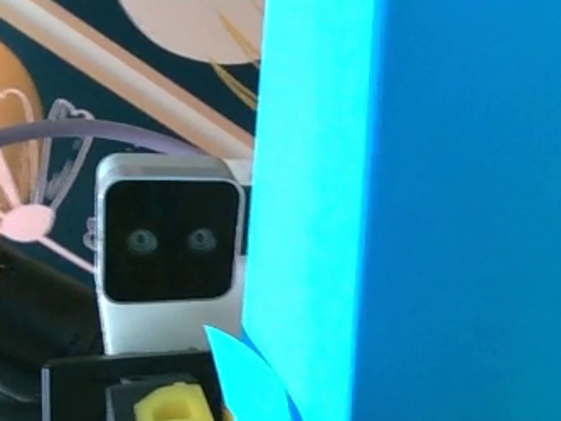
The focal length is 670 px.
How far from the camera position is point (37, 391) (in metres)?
0.271

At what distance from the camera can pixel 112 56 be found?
71.2cm

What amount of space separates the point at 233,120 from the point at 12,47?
0.777 feet

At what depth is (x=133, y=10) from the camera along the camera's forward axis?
27.95 inches

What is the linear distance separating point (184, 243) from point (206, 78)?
0.552m

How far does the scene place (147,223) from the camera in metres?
0.203

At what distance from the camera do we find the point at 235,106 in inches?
29.35

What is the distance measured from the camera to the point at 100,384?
0.205 metres

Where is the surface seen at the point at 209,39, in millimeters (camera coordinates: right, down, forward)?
(-76, -184, 730)

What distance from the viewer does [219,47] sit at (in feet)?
2.406

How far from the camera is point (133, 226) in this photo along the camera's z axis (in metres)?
0.202

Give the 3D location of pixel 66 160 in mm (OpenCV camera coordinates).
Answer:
(-227, -52, 716)

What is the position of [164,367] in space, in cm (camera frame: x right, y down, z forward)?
(-3.7, 5.0, 21.0)

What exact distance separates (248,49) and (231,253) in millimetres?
559

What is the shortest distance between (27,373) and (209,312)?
0.098 m

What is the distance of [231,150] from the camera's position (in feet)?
2.459

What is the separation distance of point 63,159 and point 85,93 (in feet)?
0.240

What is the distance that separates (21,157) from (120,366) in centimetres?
55.9
